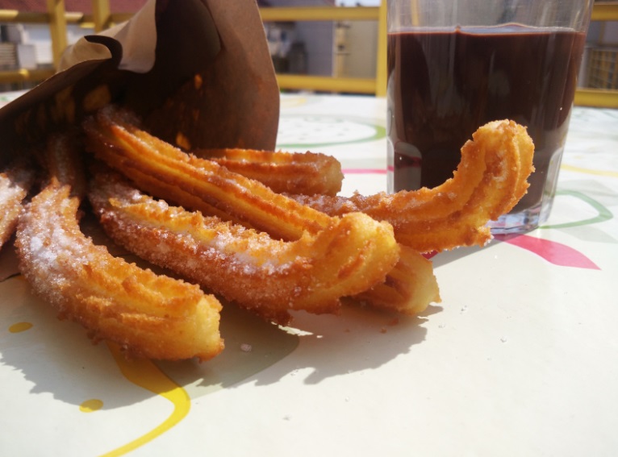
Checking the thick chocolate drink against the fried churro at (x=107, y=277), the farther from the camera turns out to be the thick chocolate drink.
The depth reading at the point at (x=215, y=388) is 8.8 inches.
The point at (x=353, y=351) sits 9.3 inches from the camera.
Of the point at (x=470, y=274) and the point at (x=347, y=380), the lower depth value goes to the point at (x=347, y=380).
